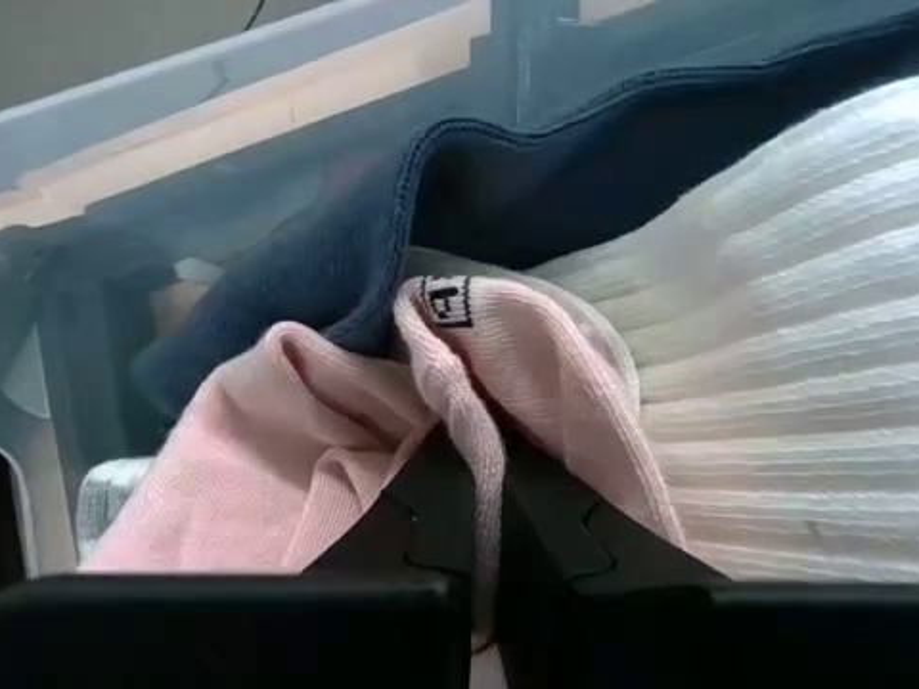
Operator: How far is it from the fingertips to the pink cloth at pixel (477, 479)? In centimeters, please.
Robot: roughly 2.6 cm
